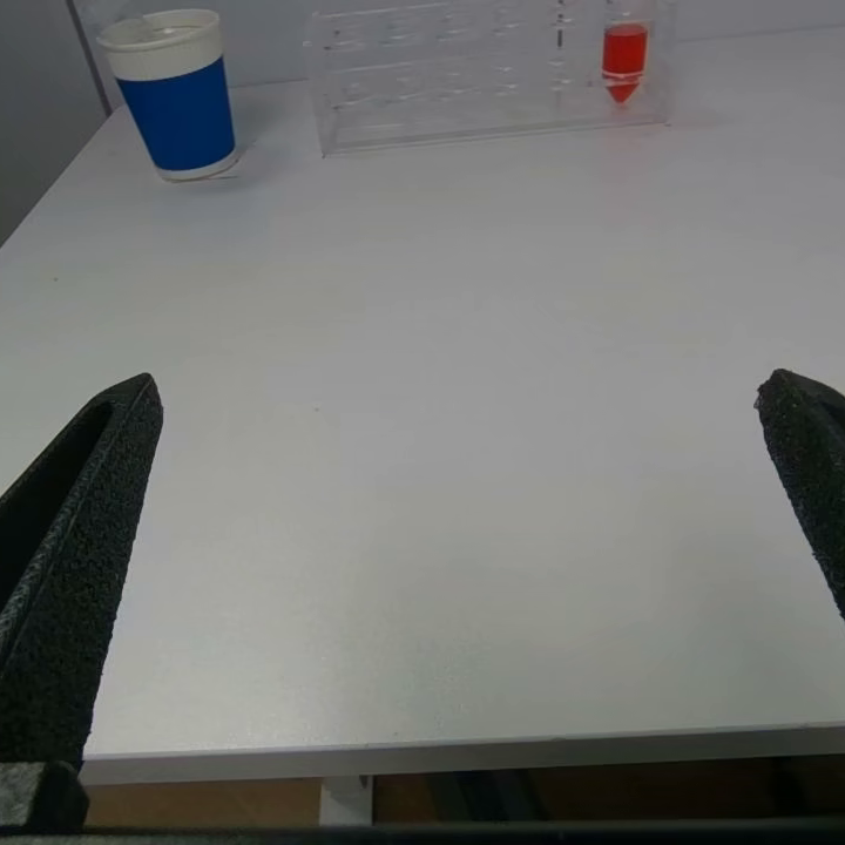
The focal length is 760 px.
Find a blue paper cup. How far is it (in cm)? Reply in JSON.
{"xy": [162, 48], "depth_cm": 45.8}
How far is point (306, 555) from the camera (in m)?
0.27
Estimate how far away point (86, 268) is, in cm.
43.8
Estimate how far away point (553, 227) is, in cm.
41.2
